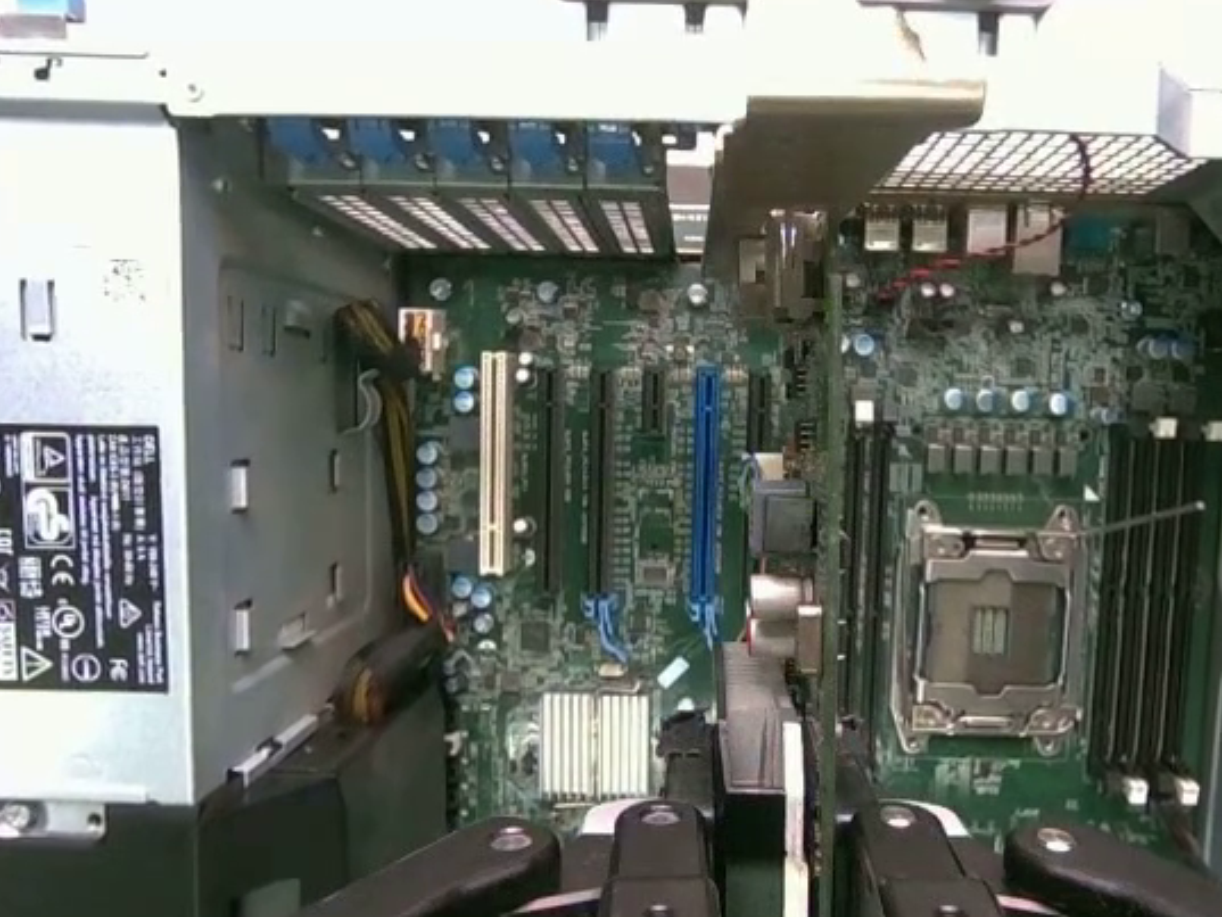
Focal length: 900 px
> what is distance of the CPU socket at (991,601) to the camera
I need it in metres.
0.357 metres
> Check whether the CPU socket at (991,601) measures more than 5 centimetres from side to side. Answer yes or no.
Yes
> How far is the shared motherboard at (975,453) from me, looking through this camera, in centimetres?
35.3 centimetres
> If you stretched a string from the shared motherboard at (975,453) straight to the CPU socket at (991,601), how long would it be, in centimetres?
5.9 centimetres
